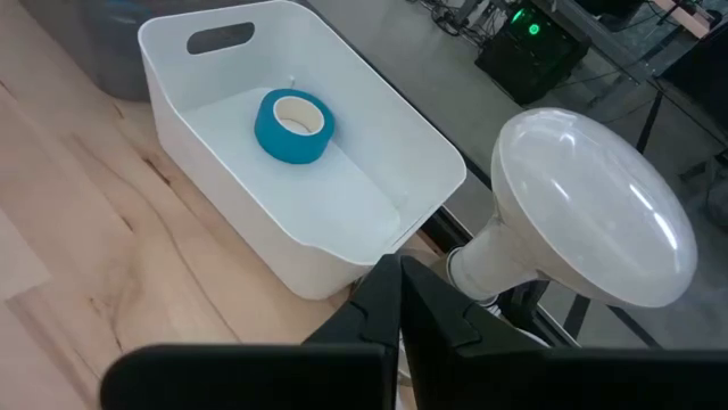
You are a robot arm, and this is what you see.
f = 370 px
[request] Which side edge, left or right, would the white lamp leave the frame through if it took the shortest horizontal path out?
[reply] Right.
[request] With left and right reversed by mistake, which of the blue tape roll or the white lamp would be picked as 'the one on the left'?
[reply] The white lamp.
